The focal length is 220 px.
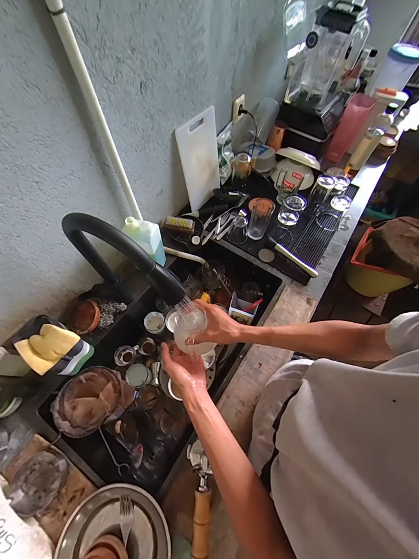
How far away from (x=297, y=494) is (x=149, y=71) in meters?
0.814

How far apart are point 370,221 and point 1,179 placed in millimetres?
2337

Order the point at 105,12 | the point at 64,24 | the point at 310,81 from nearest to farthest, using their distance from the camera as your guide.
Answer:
1. the point at 64,24
2. the point at 105,12
3. the point at 310,81

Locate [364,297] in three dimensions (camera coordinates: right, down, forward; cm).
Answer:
(98.2, 11.7, 139.3)

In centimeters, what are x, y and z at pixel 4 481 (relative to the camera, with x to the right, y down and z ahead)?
(-44.7, 44.0, 48.2)

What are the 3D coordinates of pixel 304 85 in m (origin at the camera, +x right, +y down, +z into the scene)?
(0.400, -0.811, 0.925)

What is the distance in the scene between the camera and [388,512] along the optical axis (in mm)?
192

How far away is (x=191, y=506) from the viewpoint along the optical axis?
0.468 meters

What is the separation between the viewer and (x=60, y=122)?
1.289 ft

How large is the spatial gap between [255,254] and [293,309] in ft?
0.767

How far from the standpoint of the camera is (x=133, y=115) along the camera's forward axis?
0.510 meters

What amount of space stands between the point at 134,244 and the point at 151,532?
57.6cm

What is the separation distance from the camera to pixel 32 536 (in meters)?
0.427

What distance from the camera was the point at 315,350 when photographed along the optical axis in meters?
0.496

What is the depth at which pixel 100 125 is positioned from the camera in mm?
434

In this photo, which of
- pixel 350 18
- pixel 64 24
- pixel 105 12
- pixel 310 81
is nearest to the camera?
pixel 64 24

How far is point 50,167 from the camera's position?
41.7 centimetres

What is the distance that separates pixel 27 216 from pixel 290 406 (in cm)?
60.0

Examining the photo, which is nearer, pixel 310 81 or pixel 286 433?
pixel 286 433

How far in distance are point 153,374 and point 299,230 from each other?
0.749 metres

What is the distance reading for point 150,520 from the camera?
453 millimetres

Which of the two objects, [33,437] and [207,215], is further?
[207,215]
